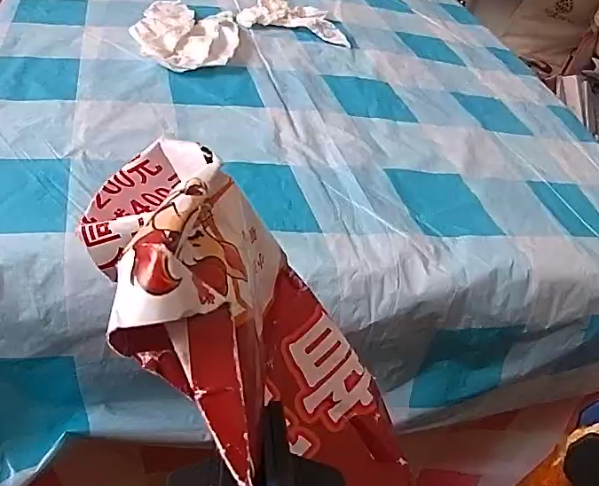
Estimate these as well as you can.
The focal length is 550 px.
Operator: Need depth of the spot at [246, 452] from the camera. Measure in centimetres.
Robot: 9.1cm
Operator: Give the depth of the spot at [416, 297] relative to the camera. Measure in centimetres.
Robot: 24.2cm
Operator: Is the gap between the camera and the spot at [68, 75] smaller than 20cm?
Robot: no
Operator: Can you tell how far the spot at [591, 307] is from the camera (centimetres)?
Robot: 28.8cm
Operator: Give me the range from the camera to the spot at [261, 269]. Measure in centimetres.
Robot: 13.1cm
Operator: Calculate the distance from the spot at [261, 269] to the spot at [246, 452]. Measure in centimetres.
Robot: 5.1cm
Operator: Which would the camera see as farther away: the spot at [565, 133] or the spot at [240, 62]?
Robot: the spot at [565, 133]
